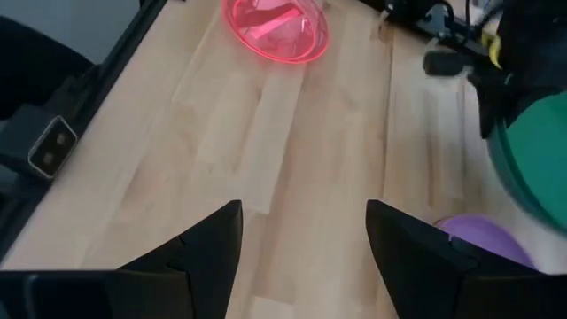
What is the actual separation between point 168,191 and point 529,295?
27.7 cm

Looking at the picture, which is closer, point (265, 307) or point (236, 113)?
point (265, 307)

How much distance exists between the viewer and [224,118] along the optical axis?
328 mm

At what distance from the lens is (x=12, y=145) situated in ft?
0.67

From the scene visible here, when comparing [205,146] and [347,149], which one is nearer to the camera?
[205,146]

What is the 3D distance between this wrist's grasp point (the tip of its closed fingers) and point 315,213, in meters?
0.22

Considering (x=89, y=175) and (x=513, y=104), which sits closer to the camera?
(x=89, y=175)

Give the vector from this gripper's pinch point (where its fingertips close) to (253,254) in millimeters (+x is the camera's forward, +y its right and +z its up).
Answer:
(176, -39, -75)

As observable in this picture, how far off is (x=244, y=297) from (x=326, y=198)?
0.456ft

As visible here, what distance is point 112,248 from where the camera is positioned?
0.25m

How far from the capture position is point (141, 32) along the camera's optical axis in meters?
0.33

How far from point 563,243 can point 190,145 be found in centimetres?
58.2

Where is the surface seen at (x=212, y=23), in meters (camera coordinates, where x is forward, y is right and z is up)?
(0.374, -0.092, 0.180)

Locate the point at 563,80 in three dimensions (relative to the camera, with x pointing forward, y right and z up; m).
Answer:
(0.256, 0.255, 0.073)

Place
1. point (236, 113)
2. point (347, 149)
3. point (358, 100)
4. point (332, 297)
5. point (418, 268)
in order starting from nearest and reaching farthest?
point (418, 268) < point (332, 297) < point (236, 113) < point (347, 149) < point (358, 100)

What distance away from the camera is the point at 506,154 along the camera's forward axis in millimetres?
312

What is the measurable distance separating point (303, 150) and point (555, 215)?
0.31m

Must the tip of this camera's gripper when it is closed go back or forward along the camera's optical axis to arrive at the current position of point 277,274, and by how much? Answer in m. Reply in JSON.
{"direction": "forward", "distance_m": 0.177}

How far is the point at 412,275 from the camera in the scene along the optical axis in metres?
0.08

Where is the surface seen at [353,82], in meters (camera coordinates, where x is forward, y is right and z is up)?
(0.421, 0.106, 0.115)

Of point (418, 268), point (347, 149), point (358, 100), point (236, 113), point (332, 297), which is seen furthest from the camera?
point (358, 100)

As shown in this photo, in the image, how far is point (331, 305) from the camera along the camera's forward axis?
0.965ft

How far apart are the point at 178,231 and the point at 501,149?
35.3 centimetres

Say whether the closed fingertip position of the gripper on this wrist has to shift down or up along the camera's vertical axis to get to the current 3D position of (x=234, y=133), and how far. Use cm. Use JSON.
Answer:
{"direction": "up", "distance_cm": 5.0}

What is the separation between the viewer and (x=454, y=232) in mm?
350

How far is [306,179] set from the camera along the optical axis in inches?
13.21

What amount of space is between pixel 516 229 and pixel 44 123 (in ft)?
1.93
